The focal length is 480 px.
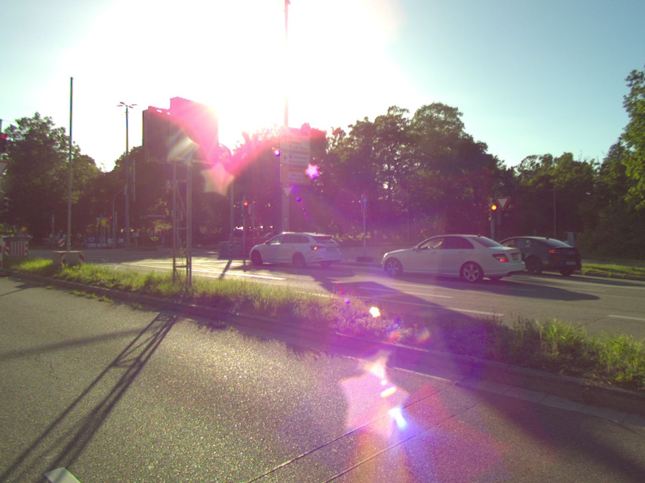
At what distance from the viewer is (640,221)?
29.5 meters

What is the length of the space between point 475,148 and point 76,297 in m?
75.1

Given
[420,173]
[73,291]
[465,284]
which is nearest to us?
[73,291]

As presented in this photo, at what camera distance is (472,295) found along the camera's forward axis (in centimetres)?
1115

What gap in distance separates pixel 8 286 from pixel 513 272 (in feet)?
45.6

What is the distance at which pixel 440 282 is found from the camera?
47.4 ft

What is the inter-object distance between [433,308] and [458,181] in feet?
229

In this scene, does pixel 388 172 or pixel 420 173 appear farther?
pixel 420 173

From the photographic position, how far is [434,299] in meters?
10.4

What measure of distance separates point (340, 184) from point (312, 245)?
5216cm

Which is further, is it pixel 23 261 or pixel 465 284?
pixel 23 261

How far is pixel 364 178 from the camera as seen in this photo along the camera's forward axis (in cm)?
7052

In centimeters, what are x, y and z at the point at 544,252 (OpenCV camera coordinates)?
(807, 37, 1794)

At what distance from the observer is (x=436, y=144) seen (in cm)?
7918

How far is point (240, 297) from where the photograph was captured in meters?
8.27

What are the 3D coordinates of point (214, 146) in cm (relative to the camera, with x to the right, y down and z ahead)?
(-225, -193, 999)

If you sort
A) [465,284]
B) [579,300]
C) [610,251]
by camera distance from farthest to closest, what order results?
[610,251], [465,284], [579,300]

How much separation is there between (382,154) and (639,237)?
46602mm

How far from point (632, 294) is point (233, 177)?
186 feet

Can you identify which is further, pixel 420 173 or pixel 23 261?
pixel 420 173

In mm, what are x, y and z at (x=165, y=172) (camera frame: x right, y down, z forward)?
(-20589, -8797, 62838)

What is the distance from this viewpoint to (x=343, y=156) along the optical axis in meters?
70.0

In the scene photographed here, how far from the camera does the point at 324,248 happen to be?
19247 mm
